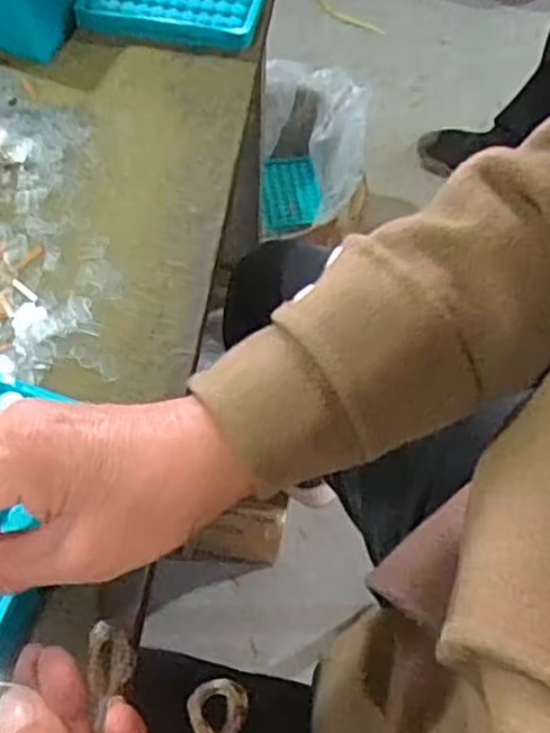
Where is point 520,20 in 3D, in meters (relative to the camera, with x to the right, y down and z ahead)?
(0.557, -0.791, 1.688)

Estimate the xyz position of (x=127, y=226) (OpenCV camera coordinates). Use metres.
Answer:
(-0.091, -0.086, 0.441)

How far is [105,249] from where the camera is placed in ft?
1.422

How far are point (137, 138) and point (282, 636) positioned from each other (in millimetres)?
746

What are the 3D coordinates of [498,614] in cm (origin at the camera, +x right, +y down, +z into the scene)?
(6.7, 7.4, 22.6)

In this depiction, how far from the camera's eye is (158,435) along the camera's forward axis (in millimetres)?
266

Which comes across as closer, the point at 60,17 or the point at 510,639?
the point at 510,639

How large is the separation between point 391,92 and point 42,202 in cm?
125.9

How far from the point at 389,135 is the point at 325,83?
0.443m

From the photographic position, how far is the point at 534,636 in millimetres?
216

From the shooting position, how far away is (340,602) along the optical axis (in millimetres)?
1022

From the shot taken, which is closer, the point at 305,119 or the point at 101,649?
the point at 101,649

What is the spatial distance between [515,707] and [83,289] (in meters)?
0.309

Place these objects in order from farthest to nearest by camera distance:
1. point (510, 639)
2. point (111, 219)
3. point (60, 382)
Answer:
point (111, 219) → point (60, 382) → point (510, 639)

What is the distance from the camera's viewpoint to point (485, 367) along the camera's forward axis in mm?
300

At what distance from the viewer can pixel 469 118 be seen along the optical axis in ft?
5.102

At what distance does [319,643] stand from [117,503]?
0.833m

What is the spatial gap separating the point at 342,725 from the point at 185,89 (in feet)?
1.366

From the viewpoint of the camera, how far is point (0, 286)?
0.418 metres

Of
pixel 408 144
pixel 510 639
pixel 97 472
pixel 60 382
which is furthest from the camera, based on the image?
pixel 408 144

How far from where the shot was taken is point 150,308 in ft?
1.357

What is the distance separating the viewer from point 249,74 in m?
0.512
